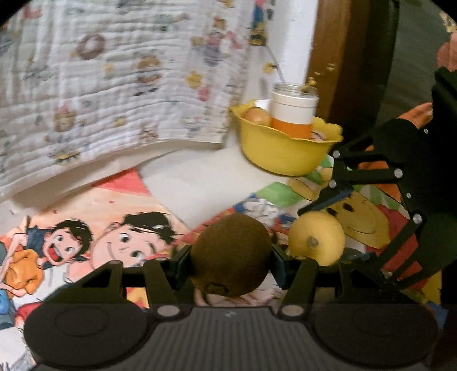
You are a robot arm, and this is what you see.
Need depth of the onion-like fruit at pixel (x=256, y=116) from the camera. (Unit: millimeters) about 355 mm
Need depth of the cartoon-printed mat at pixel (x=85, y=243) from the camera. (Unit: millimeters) about 220 mm
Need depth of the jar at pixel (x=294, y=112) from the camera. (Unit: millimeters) about 327 mm
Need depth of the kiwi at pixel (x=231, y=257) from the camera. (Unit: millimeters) about 124 mm
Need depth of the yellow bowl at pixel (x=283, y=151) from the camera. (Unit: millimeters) about 334 mm
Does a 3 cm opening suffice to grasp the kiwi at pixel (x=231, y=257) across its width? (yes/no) no
